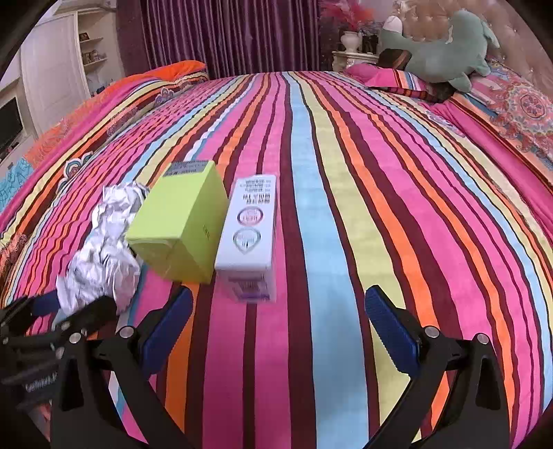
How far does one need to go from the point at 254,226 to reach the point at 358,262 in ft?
0.28

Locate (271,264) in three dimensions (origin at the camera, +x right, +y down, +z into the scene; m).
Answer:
(-0.004, 0.019, 0.106)

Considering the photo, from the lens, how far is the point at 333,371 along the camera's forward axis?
0.10 metres

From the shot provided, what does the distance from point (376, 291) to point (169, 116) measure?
0.63 metres

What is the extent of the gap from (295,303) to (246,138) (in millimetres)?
262

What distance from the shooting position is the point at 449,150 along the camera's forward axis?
0.28 metres

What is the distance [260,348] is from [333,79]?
1.01 meters

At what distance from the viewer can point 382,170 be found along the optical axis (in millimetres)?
233

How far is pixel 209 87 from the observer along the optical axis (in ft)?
2.65

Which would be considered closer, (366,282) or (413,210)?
(366,282)

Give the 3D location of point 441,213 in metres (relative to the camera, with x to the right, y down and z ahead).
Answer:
(0.174, -0.015, 0.179)

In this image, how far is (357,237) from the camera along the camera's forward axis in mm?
166

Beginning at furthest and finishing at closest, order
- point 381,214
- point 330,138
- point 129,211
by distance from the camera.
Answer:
point 330,138 > point 381,214 > point 129,211

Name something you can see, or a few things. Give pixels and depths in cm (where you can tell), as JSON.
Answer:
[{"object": "lime-green box", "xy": [179, 224], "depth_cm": 11.4}, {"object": "bedspread", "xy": [345, 207], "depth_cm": 19.1}, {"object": "green plush toy", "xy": [446, 55]}]

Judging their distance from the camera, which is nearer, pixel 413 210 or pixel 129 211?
pixel 129 211

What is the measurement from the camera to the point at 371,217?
181 mm

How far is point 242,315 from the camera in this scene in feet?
0.43

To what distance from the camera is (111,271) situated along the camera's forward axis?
11.2 cm
